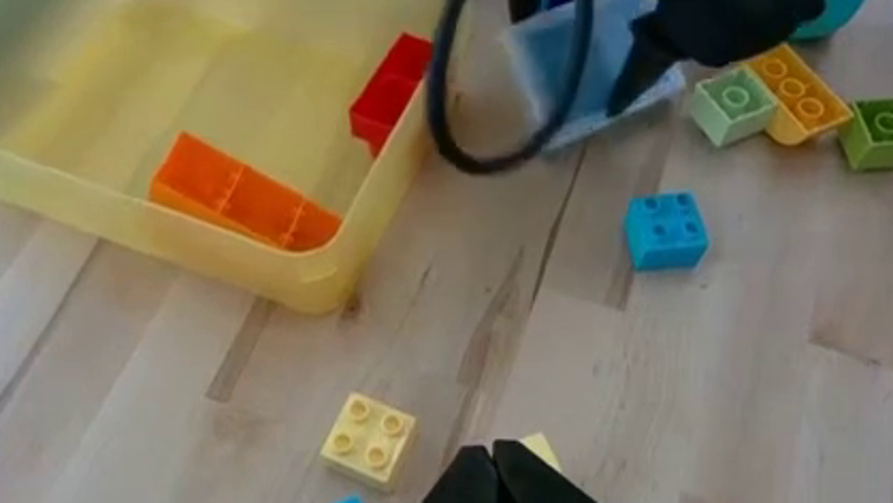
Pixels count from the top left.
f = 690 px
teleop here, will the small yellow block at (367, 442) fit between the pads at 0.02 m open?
No.

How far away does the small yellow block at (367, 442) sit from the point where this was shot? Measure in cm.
29.4 cm.

